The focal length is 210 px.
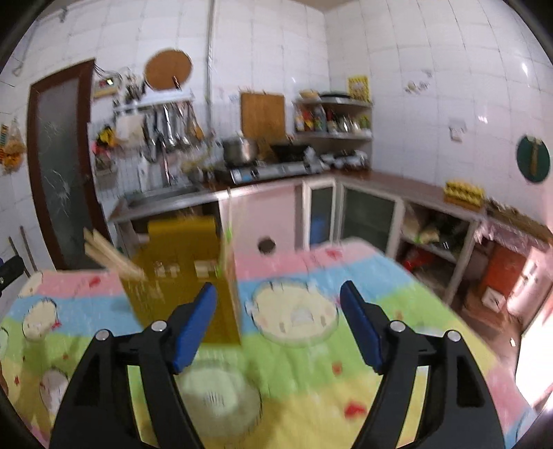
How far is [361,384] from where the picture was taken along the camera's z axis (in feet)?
0.630

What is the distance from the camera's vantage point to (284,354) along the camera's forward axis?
25.5cm

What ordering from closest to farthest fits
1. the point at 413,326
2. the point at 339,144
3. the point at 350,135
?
the point at 413,326 → the point at 350,135 → the point at 339,144

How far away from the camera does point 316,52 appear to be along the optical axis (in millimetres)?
1683

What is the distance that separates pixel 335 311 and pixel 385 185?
1.174m

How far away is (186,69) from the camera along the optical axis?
3.775 ft

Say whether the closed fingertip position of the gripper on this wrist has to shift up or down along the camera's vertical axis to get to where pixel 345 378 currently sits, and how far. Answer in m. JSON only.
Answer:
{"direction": "down", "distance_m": 0.153}

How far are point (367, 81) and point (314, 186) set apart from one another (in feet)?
4.126

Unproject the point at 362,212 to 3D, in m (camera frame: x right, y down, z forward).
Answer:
(0.610, -0.105, 1.440)

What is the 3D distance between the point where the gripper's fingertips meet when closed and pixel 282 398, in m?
0.178

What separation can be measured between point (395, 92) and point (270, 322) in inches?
78.22

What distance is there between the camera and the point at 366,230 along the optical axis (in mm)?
1452

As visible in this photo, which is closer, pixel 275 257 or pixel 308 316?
pixel 308 316

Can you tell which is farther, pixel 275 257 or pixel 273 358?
pixel 275 257

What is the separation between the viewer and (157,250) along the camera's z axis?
28.3 cm

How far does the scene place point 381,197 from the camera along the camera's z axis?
4.107ft

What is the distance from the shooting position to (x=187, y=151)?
138.4 centimetres

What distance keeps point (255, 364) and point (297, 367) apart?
5.6 cm

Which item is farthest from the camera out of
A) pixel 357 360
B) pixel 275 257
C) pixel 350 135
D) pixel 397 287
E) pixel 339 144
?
pixel 339 144

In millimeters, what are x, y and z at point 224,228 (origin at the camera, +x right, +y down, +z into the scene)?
(-295, 7, 1175)

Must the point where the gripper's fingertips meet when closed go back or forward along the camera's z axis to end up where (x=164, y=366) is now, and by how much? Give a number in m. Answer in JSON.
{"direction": "back", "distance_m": 0.079}

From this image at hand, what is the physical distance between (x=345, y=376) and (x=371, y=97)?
212.0 centimetres

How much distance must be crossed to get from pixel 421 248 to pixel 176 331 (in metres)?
1.556

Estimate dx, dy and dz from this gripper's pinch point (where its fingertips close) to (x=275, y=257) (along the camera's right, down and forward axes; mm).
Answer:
(-5, 31, 346)

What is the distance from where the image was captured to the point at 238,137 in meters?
1.257

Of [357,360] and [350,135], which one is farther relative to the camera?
[350,135]

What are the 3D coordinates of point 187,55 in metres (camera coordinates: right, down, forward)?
(-0.672, -1.289, 1.100)
